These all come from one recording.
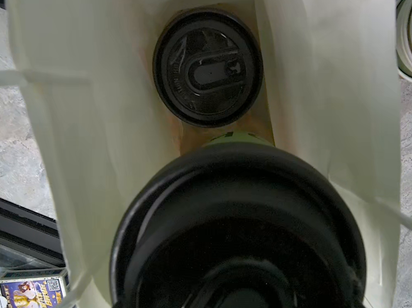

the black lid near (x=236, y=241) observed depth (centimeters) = 7.6
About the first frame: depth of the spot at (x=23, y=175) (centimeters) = 40.3
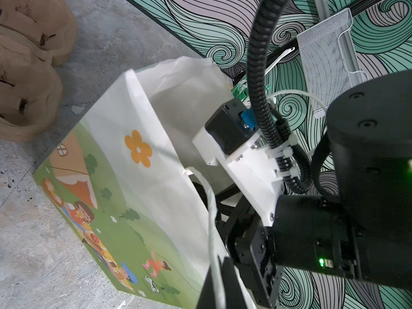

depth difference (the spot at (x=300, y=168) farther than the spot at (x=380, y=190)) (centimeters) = 6.7
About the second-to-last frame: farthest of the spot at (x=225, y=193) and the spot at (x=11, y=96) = spot at (x=11, y=96)
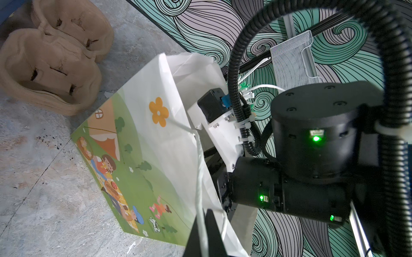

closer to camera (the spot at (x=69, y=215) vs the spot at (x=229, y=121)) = spot at (x=229, y=121)
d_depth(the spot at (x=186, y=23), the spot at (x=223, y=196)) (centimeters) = 41.4
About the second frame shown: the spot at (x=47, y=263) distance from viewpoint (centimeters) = 26.2
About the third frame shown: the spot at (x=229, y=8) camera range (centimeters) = 54.1
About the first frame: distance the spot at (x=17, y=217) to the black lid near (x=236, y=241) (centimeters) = 43.8
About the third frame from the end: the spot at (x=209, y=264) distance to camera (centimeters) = 7.8
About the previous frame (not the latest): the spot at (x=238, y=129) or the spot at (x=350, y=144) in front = spot at (x=350, y=144)
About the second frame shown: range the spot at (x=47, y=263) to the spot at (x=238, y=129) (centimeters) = 30.9
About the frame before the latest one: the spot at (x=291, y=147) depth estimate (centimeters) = 13.5
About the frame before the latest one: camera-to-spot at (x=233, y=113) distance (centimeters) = 13.8
